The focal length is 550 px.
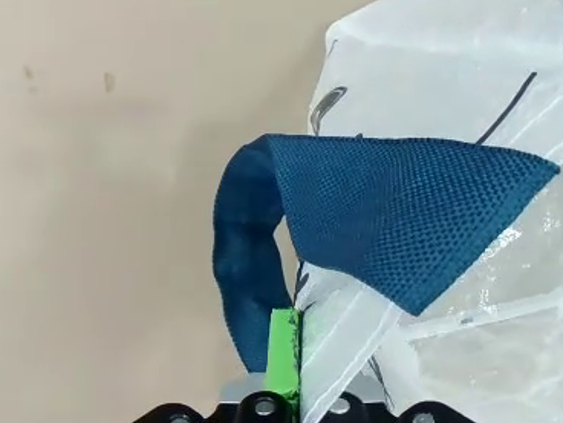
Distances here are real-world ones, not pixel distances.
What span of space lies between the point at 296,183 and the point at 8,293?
30.4cm

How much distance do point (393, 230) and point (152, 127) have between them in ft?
0.933

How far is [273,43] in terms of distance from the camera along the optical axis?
1.230 feet

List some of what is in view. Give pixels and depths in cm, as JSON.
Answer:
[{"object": "navy strap handle", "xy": [363, 204], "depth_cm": 12.5}]

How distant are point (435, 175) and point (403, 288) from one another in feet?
0.081

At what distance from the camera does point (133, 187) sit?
37.1cm

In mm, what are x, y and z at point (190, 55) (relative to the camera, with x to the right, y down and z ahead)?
(-64, -107, 370)

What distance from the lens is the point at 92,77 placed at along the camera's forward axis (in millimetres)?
361

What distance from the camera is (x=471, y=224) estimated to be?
106 mm

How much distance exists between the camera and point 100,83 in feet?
1.188

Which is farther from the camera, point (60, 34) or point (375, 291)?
point (60, 34)

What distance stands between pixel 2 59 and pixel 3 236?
0.124 metres

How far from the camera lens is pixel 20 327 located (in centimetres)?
36.3

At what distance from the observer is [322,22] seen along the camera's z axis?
0.376 meters

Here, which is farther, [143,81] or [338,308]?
[143,81]

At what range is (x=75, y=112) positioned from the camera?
361 millimetres

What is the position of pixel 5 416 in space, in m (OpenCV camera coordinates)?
(-0.206, 0.154, 0.362)
